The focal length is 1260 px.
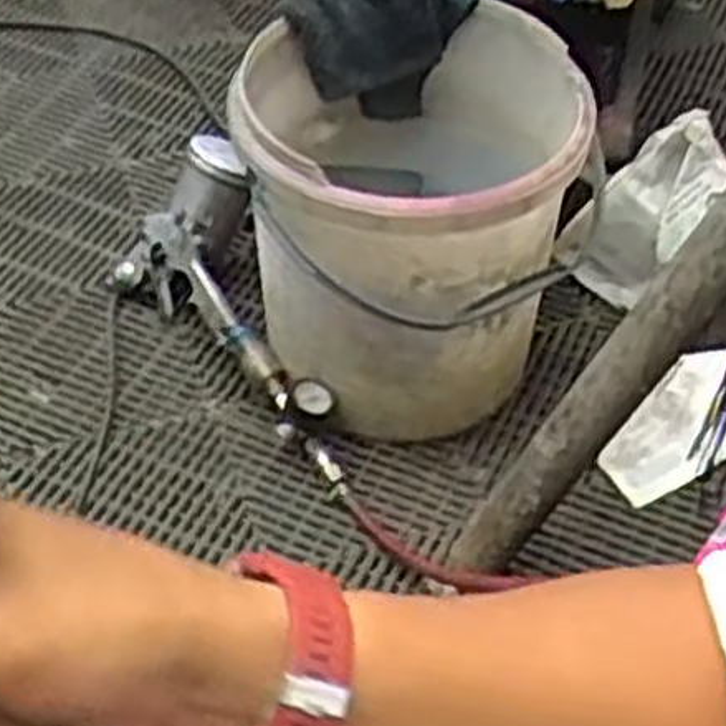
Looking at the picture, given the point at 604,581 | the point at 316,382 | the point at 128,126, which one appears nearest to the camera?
the point at 604,581

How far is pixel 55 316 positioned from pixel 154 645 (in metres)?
0.980

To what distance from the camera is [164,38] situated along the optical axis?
1.623 meters

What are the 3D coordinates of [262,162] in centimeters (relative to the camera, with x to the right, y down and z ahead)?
(-7.8, -15.5, 97.6)

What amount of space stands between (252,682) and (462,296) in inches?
27.35

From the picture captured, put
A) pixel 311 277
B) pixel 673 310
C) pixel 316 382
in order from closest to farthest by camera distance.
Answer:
pixel 673 310 < pixel 311 277 < pixel 316 382

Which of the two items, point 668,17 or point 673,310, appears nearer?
point 673,310

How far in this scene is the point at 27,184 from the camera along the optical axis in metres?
1.421

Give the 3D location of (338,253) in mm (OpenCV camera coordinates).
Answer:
(-19, -85, 978)

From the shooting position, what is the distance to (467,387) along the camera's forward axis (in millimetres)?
1138

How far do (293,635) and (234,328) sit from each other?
816 mm

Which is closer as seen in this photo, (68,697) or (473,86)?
(68,697)

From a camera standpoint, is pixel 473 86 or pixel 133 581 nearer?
pixel 133 581

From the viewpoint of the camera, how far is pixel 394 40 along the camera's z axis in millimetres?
1198

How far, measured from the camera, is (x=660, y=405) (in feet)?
3.876

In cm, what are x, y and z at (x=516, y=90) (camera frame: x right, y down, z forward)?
(14.2, -25.2, 116.9)

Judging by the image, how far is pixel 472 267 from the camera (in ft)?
3.287

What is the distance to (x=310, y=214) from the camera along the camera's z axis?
3.153 feet

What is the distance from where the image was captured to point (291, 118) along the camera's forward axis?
113.8 cm

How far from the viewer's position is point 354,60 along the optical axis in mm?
1126

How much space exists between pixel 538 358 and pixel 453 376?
0.175 metres

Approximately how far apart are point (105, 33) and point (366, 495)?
0.816 m

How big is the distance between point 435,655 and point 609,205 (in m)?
0.922
